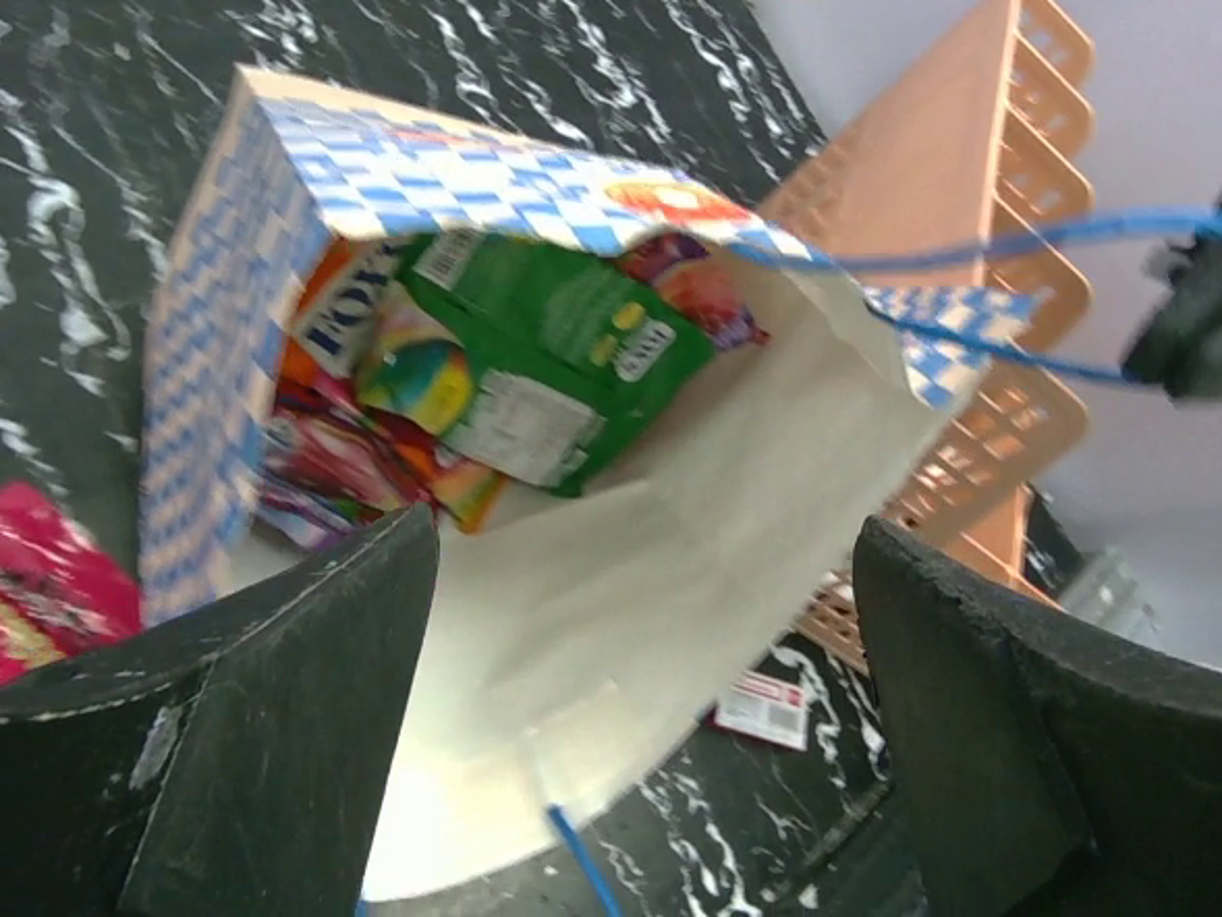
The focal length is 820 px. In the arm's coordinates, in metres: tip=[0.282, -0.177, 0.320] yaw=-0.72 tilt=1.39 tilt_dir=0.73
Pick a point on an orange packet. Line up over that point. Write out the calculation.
Orange packet: pixel (343, 318)
Spot straight below the gripper: (283, 720)
Offset right in the picture ≈ -0.021 m, ignoring height (the point only appears right of the landing spot because of the viewpoint)
Offset up in the picture ≈ 0.185 m
Picture right, in the arm's axes = (cos(yaw), sin(yaw)) = (cos(-0.72), sin(-0.72)) = (0.752, -0.659)
Picture up, in the arm's axes = (-sin(yaw), cos(yaw)) = (0.659, 0.752)
Move = offset right * picture right + offset up * picture up = -0.021 * (0.752, -0.659) + 0.185 * (0.659, 0.752) = (0.106, 0.153) m
Target = tip + move = (0.282, -0.177) + (0.106, 0.153) = (0.388, -0.024) m
Distance to move = sqrt(0.106^2 + 0.153^2) = 0.186 m
Lined up before the move (within 0.02 m)? 0.186 >= 0.02, so no
